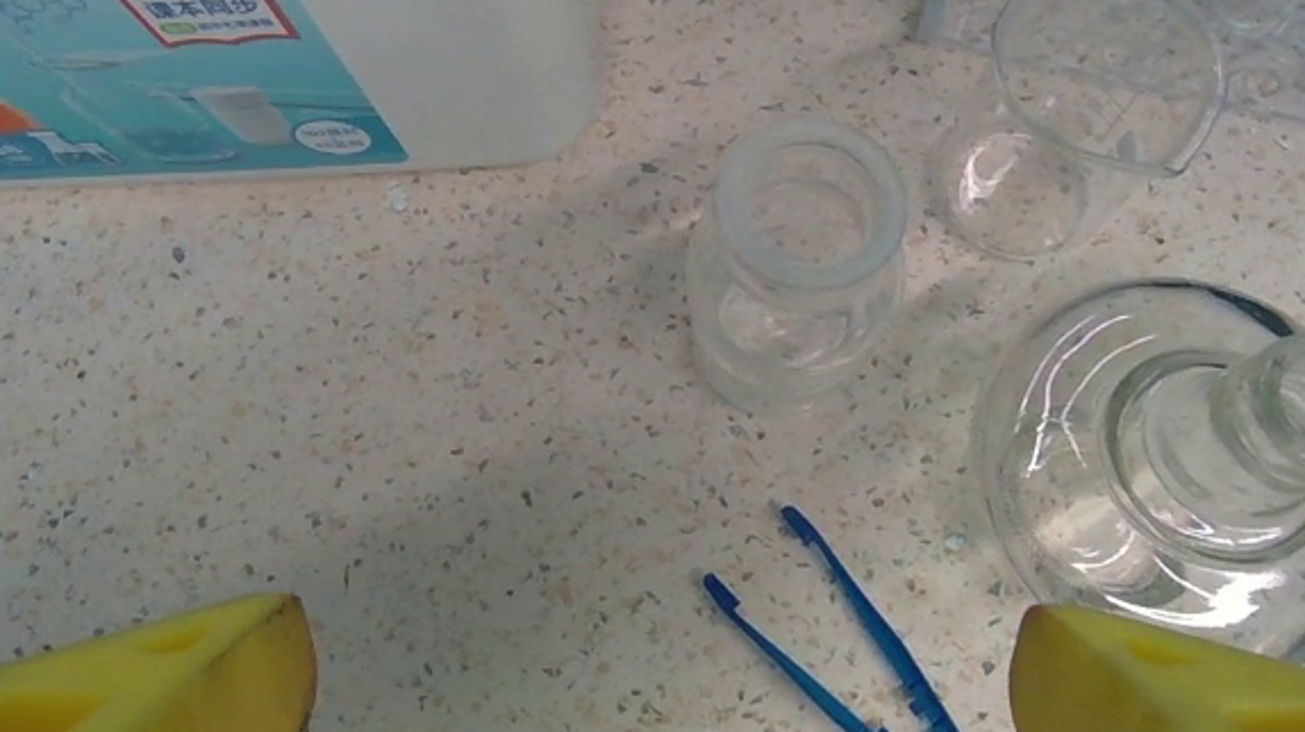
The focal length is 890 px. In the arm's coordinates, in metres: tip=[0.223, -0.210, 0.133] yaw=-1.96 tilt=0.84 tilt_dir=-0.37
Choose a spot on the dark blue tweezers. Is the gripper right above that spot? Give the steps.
Dark blue tweezers: pixel (855, 726)
Where the gripper would land: (673, 659)
Offset right in the picture ≈ 0.040 m
Offset up in the picture ≈ -0.014 m
Picture right, in the arm's axes = (cos(yaw), sin(yaw)) = (cos(-1.96), sin(-1.96)) = (-0.379, -0.925)
Picture up, in the arm's axes = (-sin(yaw), cos(yaw)) = (0.925, -0.379)
Move = offset right × picture right + offset up × picture up = 0.040 × (-0.379, -0.925) + (-0.014) × (0.925, -0.379) = (-0.028, -0.032) m
New position = tip + move = (0.223, -0.210) + (-0.028, -0.032) = (0.195, -0.242) m
Length of the move = √((-0.028)² + (-0.032)²) = 0.043 m
Lined up (within 0.02 m)? 0.043 ≥ 0.02, so no
